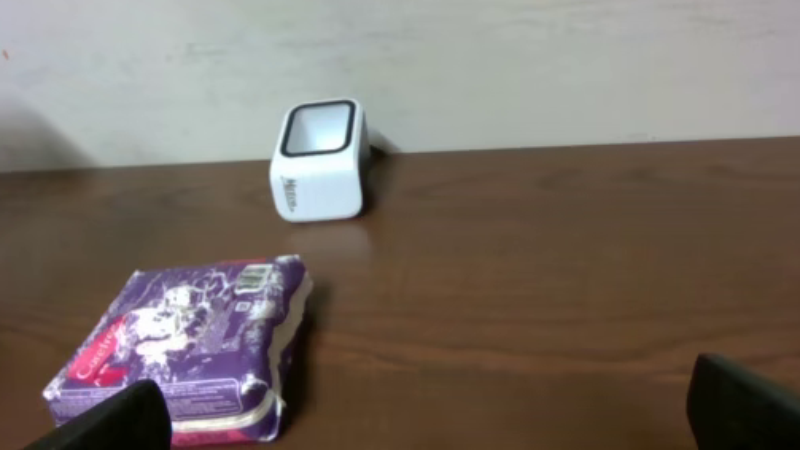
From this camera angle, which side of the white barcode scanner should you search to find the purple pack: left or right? left
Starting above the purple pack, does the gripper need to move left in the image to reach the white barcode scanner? no
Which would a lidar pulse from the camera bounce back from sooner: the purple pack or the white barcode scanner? the purple pack
